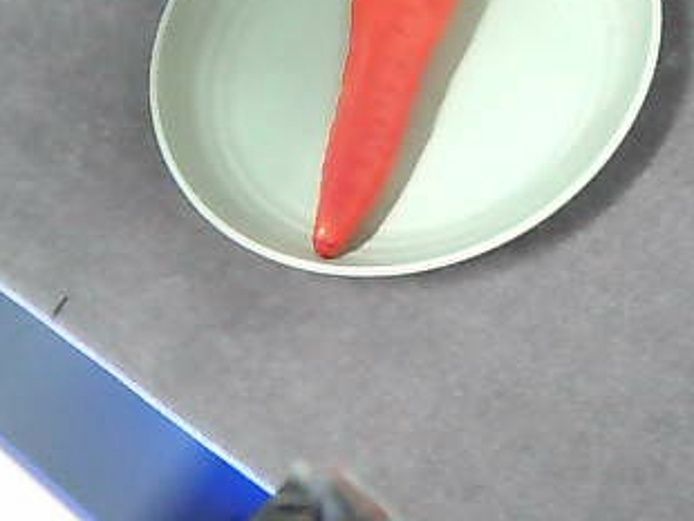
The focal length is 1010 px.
- Please report the distance between the lens and the plate at (549, 63).
- About 40.6 centimetres from the camera.
- The spot at pixel (417, 119) — depth?
- It's roughly 41.1 centimetres from the lens.
- what depth is the spot at pixel (527, 197) at
- 37.8 centimetres, roughly.
- What's the as-the-crow-flies distance from the plate at (549, 63) to the spot at pixel (549, 90)?
- Roughly 1.2 centimetres in a straight line.
- Give me the depth of the spot at pixel (645, 200).
- It's about 37.6 centimetres away.
